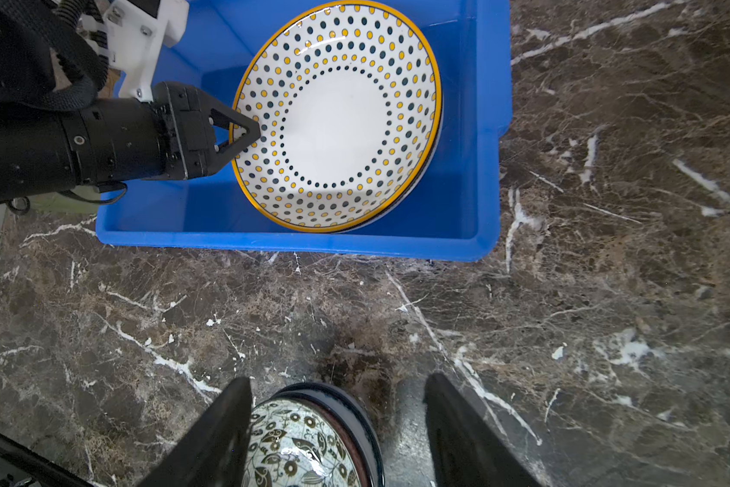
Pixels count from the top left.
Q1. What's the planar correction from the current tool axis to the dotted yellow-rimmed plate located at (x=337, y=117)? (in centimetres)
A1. It's 0.2 centimetres to the right and 4.8 centimetres up.

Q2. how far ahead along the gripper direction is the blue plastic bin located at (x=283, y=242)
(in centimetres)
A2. 12.8 centimetres along the approach axis.

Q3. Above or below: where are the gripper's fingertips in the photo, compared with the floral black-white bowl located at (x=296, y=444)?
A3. In the photo, the gripper's fingertips are above the floral black-white bowl located at (x=296, y=444).

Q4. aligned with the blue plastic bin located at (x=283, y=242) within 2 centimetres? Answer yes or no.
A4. no

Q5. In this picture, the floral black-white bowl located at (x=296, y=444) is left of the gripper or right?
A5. Looks like left.

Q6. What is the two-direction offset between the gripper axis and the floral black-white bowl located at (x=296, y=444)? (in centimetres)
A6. The sideways and vertical offset from the gripper's axis to the floral black-white bowl located at (x=296, y=444) is 3.6 centimetres to the left and 18.5 centimetres down.

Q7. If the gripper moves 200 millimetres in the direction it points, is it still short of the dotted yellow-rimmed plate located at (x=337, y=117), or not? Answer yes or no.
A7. yes

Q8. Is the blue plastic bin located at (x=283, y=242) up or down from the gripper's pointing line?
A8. In the end effector's frame, pointing straight at the blue plastic bin located at (x=283, y=242) requires the gripper to move down.

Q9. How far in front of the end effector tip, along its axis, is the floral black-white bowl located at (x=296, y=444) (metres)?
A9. Roughly 0.083 metres ahead of the tips.

